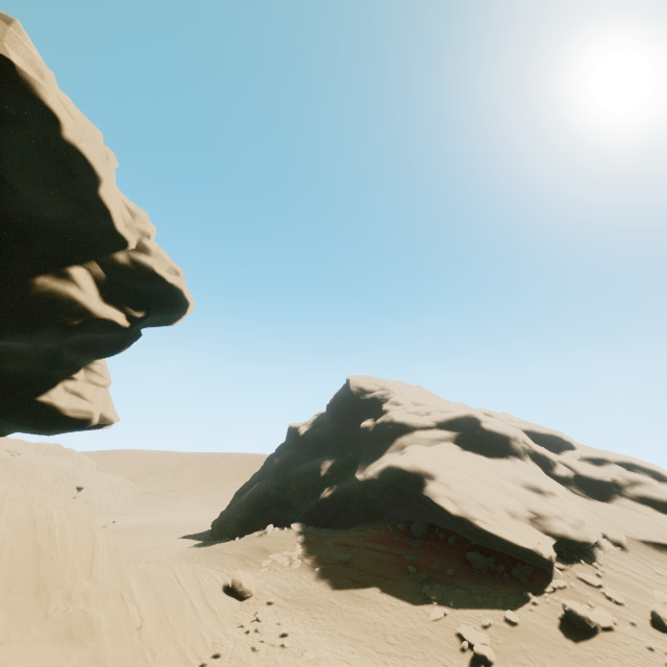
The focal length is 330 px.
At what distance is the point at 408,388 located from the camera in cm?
4859

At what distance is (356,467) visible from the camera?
34.2m

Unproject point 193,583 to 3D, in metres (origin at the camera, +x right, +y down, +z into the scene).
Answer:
(-8.27, 14.72, 19.67)

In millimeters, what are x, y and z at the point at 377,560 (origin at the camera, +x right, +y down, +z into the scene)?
(3007, 15389, 22641)

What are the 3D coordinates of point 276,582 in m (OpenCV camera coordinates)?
(-3.84, 16.82, 22.56)

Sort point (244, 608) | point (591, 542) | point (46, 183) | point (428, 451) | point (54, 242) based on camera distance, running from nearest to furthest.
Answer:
point (46, 183), point (54, 242), point (244, 608), point (591, 542), point (428, 451)

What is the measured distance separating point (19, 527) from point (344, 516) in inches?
977

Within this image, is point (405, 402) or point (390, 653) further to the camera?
point (405, 402)

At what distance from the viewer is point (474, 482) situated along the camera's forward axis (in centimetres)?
2488

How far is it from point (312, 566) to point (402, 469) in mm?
9722

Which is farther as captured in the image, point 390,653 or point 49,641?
point 390,653

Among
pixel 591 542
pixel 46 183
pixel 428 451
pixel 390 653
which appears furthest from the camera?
pixel 428 451

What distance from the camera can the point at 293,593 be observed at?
20781 mm

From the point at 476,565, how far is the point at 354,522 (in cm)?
1244

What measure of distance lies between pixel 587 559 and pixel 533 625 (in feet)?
26.7

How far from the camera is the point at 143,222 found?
8.95 metres

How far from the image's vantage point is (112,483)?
3127 inches

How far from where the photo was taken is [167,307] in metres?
11.0

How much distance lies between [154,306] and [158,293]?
518 millimetres

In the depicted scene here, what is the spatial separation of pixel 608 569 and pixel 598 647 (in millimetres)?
7817

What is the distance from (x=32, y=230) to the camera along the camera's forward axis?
711 centimetres

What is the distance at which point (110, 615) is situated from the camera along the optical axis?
431 inches
